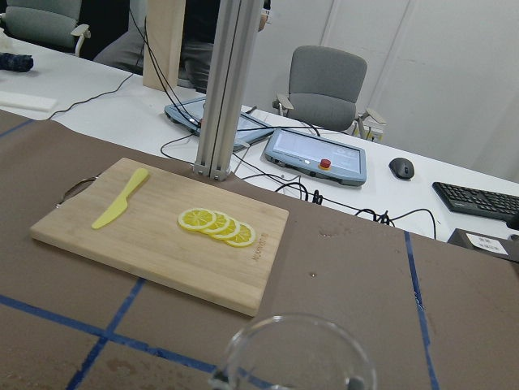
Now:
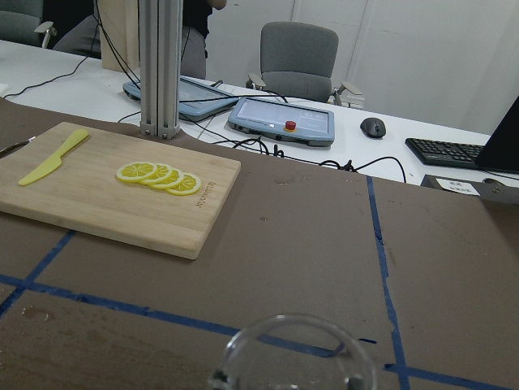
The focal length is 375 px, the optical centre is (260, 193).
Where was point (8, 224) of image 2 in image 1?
[84, 268]
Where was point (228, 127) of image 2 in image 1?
[264, 159]
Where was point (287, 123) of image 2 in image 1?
[322, 161]
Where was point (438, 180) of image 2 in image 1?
[468, 236]
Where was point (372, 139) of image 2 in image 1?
[401, 180]
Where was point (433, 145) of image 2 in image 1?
[460, 192]
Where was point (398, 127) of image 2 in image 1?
[425, 168]
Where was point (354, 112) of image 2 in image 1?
[383, 149]
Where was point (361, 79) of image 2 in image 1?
[384, 104]
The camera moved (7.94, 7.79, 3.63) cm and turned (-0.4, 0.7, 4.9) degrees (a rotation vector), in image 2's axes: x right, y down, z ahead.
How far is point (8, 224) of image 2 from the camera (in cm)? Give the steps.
Same point in image 1: (84, 268)
Lens distortion: small
Without the rotation = (84, 268) rotated by (0.4, -0.7, -4.9) degrees = (86, 281)
Disparity in x = 86 - 8 = 78 px
Pixels from centre = 86 - 260 = -174 px
Depth = (focal length * move right - pixels from centre * move ahead) / disparity = (375 * 7.94 - (-174) * 3.63) / 78 = (2977.5 - (-631.62)) / 78 = 3609.12 / 78 = 46.3 cm
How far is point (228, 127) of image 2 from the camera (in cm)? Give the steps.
Same point in image 1: (264, 159)
Lens distortion: small
Without the rotation = (264, 159) rotated by (0.4, -0.7, -4.9) degrees = (256, 156)
Disparity in y = 156 - 127 = 29 px
Pixels from centre = 156 - 193 = -37 px
Depth = (focal length * move down - pixels from centre * move ahead) / disparity = (375 * 7.79 - (-37) * 3.63) / 29 = (2921.25 - (-134.31)) / 29 = 3055.56 / 29 = 105.4 cm
